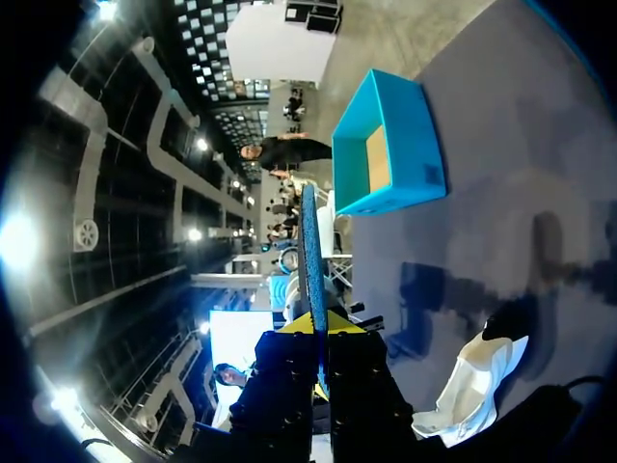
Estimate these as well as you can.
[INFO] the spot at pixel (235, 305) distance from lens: 6.1 metres
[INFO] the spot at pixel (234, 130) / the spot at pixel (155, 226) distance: 4.6 metres
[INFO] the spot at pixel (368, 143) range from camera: 0.7 metres
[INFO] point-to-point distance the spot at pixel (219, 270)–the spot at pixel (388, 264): 7.2 metres
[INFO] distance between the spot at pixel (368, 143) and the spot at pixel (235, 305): 6.8 metres
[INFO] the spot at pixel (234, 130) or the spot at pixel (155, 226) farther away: the spot at pixel (234, 130)
